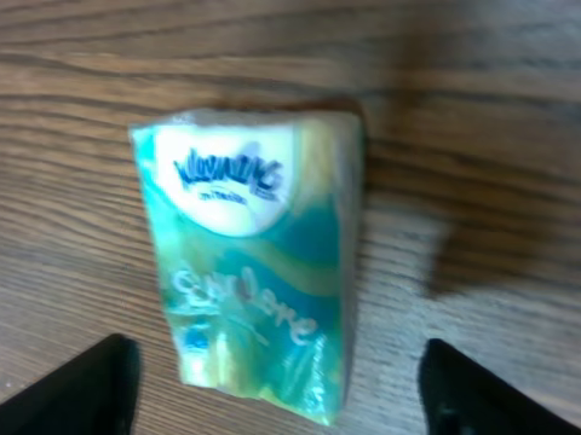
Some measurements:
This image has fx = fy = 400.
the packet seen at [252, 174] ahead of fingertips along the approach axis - 0.2 inches
